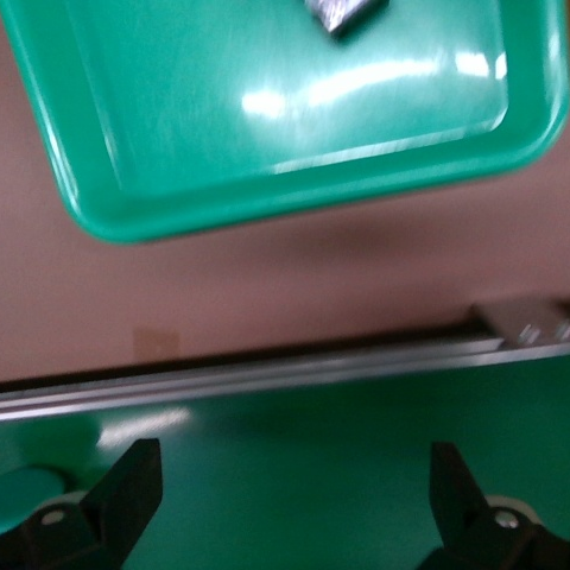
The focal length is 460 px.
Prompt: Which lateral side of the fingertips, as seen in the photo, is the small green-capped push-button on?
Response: Left.

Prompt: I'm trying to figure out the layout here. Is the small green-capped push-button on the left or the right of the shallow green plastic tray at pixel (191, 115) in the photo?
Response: Left.

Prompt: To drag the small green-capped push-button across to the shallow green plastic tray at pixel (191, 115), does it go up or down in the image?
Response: Up.

